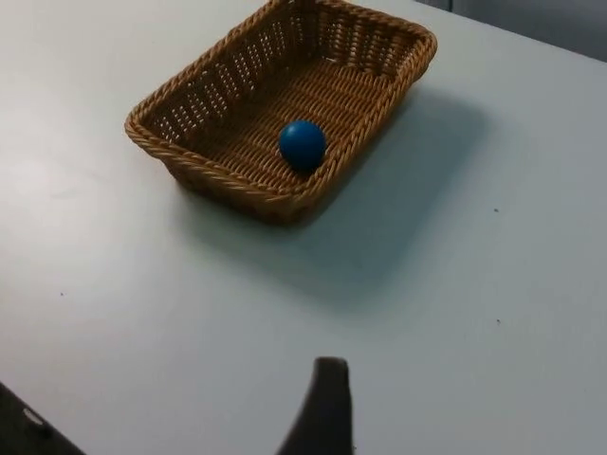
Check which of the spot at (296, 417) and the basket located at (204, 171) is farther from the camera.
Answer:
The basket located at (204, 171) is further.
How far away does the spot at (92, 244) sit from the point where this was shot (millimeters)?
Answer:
498 millimetres.
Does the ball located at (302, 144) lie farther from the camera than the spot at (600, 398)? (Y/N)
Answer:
Y
